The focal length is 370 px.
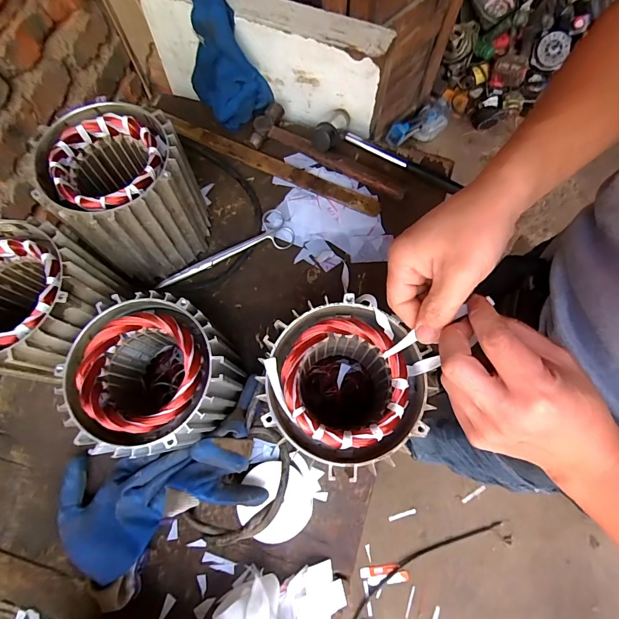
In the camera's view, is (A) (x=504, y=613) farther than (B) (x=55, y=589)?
Yes

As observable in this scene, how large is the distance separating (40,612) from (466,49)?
169.2cm

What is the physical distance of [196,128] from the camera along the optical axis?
21.54 inches

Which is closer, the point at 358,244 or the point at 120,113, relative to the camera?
the point at 120,113

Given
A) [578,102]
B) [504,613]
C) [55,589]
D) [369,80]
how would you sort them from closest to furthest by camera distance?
[578,102]
[55,589]
[369,80]
[504,613]

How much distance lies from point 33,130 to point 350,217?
18.40 inches

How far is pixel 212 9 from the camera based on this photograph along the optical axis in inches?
18.51

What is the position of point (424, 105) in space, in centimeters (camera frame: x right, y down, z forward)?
(40.5, -71.9, 132.0)

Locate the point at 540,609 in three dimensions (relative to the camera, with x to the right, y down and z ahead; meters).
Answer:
(0.649, 0.841, 1.050)

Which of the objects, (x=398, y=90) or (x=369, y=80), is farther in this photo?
(x=398, y=90)

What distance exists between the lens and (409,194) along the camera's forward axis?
1.700 ft

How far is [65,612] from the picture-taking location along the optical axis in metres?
0.367

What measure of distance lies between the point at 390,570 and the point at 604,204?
3.797ft

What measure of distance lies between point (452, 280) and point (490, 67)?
54.75 inches

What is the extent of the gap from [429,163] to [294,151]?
7.67 inches

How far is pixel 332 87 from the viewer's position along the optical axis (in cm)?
52.5

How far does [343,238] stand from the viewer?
514 millimetres

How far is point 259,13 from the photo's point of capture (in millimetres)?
480

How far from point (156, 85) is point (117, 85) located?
0.106 meters

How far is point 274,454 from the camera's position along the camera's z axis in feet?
1.404

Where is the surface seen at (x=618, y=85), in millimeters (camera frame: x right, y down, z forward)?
(209, -152, 254)

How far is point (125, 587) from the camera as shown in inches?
14.49

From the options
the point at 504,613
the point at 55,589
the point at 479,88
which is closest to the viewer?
the point at 55,589
